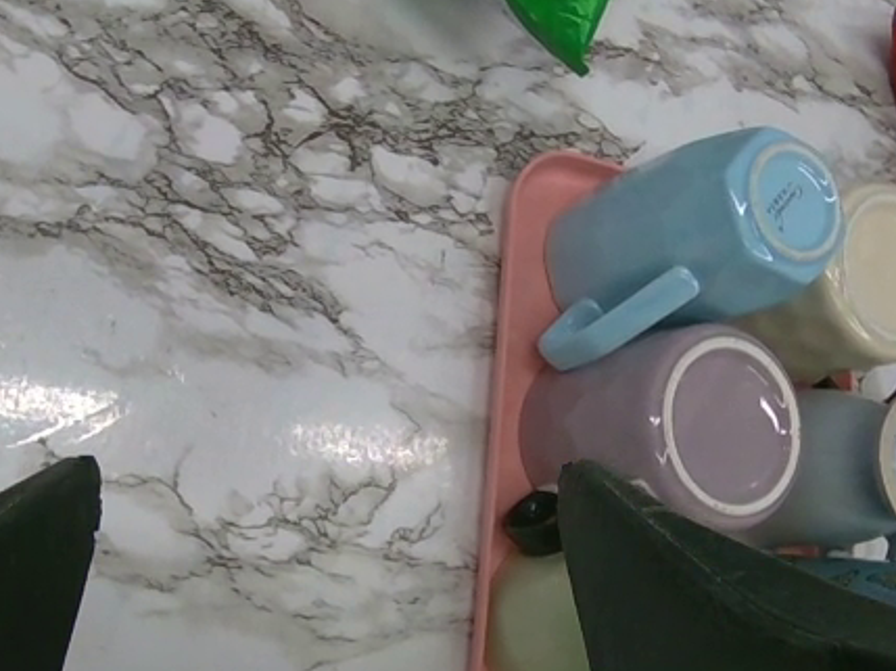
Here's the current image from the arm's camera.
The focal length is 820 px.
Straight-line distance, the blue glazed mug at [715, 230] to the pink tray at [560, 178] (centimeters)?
Estimated: 11.2 cm.
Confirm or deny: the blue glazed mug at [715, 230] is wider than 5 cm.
yes
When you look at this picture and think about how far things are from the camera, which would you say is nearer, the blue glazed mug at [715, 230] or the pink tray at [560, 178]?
The blue glazed mug is nearer the lens.
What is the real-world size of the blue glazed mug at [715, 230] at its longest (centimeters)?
Roughly 12.4 cm at its longest.
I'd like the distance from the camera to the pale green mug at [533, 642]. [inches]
The camera is 13.0 in from the pale green mug at [533, 642].
